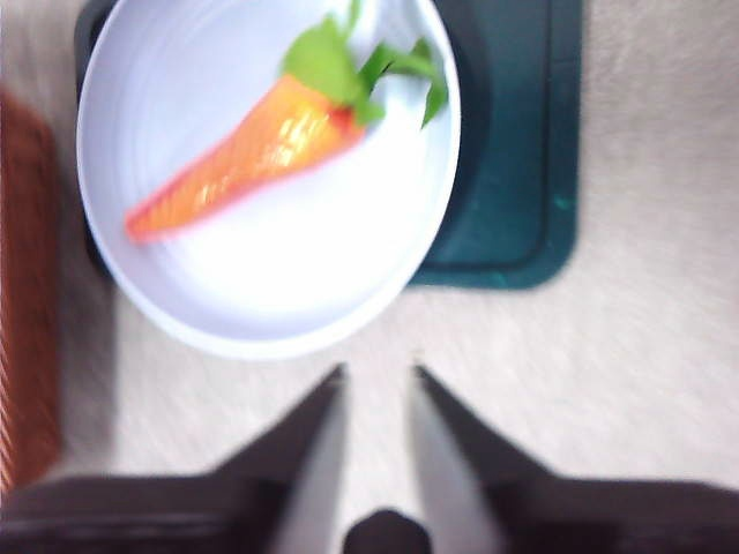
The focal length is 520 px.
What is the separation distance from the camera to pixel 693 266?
20.5 centimetres

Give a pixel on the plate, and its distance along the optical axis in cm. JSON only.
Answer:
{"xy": [278, 290], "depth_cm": 25.5}

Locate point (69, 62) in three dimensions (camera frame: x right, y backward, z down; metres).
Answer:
(-0.177, -0.300, -0.122)

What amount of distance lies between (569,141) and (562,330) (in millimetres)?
79

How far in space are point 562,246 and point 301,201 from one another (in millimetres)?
119

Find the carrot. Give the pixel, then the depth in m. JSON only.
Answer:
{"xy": [248, 156], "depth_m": 0.222}

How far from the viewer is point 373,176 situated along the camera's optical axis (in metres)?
0.235

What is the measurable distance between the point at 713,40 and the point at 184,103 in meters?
0.231

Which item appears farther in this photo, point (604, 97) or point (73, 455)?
point (73, 455)

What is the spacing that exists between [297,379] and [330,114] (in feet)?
0.443

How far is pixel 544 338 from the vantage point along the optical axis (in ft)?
0.743

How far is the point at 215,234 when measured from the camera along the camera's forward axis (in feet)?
0.869

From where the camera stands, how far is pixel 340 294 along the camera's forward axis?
24.0 cm

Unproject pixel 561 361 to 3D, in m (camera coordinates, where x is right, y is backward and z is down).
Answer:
(0.079, -0.225, 0.037)

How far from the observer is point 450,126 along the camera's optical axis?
20.2 centimetres

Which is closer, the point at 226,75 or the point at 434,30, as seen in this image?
the point at 434,30

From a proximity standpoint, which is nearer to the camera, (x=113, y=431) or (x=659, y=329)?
(x=659, y=329)

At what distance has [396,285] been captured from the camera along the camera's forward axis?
0.214m

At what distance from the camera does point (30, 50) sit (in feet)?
1.016
